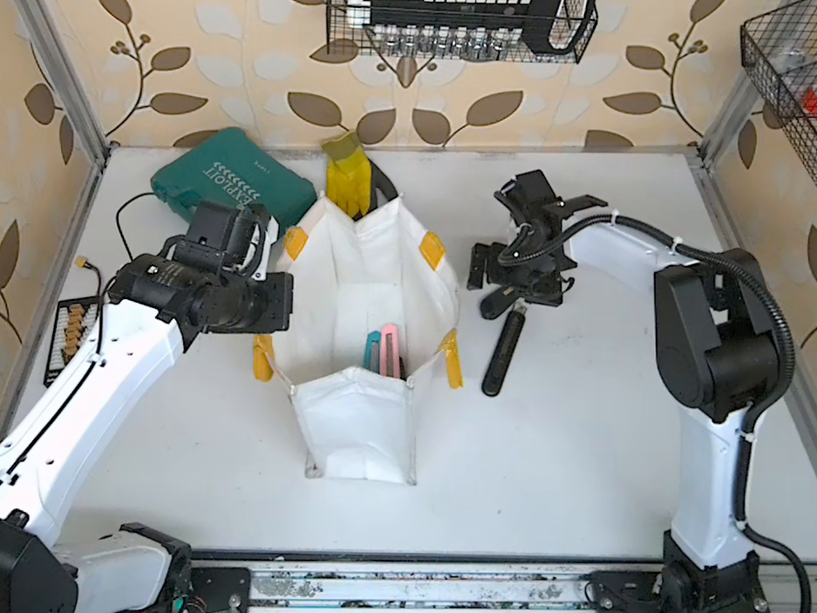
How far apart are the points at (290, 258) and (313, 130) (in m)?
0.457
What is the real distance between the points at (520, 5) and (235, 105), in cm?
56.2
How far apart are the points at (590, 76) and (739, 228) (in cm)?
39.2
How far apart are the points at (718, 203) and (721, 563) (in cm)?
72.5
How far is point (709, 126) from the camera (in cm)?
121.5
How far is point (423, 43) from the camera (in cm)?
89.6
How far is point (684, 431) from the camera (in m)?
0.609
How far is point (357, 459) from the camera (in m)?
0.841
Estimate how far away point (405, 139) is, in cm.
124.8
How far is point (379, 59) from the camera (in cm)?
111.0
